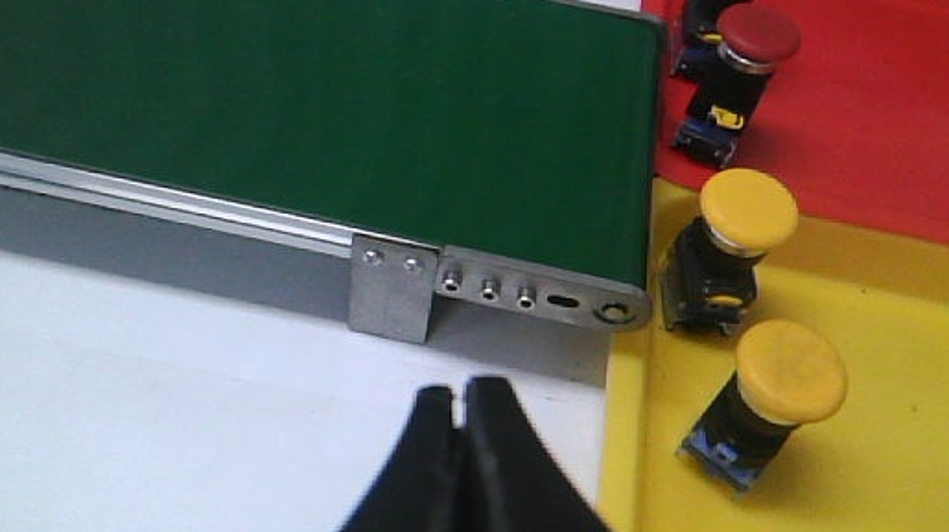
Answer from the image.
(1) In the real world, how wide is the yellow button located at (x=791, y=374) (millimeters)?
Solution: 36 millimeters
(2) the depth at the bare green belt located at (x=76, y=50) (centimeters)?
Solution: 36.9 centimeters
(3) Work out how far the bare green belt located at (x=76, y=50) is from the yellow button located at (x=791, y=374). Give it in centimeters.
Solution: 29.8 centimeters
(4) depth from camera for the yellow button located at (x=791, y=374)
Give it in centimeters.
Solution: 30.4 centimeters
